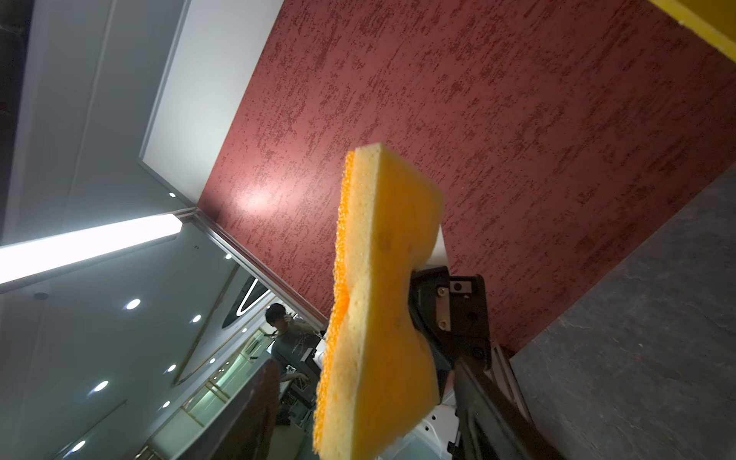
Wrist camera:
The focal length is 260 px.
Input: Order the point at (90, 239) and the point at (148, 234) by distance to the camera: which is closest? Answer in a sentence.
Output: The point at (90, 239) sits closer.
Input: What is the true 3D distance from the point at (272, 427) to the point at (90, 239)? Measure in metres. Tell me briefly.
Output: roughly 0.680 m
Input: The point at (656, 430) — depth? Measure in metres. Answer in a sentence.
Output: Its depth is about 0.330 m.
